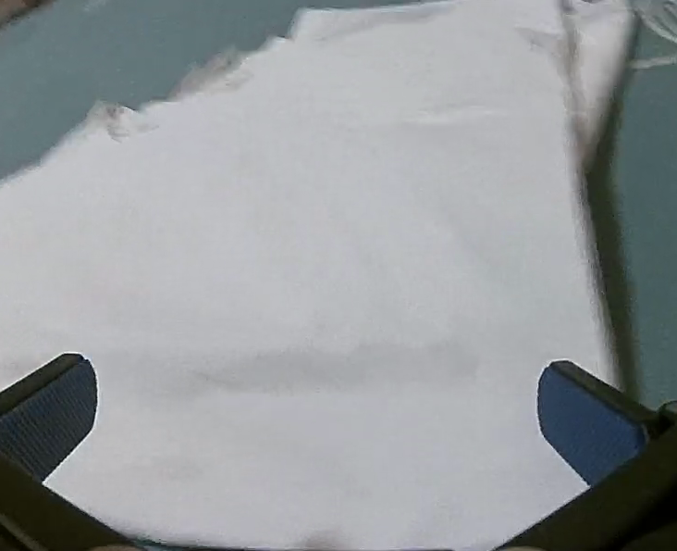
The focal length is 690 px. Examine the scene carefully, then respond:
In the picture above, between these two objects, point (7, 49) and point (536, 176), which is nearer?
point (536, 176)

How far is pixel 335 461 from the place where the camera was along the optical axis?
0.640 feet

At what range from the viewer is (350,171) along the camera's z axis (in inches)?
10.46

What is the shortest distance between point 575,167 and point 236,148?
0.593ft

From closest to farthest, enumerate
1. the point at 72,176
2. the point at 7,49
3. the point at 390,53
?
the point at 390,53, the point at 72,176, the point at 7,49

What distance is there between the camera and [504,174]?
0.22m

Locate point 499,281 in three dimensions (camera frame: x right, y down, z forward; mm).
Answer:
(45, 2, 189)

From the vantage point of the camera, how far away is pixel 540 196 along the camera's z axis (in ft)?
0.66

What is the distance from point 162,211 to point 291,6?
0.603ft

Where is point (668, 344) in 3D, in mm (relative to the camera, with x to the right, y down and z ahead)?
(87, 20, 167)

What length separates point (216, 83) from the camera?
39.5 cm

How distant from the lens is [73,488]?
242mm

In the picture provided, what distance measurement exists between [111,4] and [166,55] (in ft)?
0.90

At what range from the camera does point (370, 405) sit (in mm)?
201

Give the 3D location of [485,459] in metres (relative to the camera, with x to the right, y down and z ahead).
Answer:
(0.038, 0.048, 0.171)

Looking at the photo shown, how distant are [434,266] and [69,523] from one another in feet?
0.51

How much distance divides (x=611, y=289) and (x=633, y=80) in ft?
0.31

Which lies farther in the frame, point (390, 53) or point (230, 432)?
point (390, 53)

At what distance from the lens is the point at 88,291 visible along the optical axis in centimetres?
31.6

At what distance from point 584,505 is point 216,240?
231mm

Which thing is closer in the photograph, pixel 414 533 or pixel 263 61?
pixel 414 533

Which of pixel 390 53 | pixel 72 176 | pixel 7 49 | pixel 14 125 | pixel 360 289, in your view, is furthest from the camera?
pixel 7 49

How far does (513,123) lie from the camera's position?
23.4 centimetres
